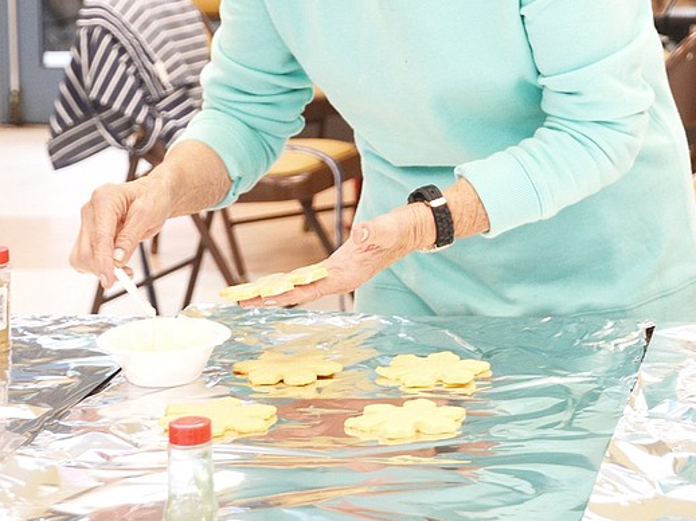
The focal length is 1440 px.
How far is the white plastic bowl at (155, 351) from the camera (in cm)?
157.5
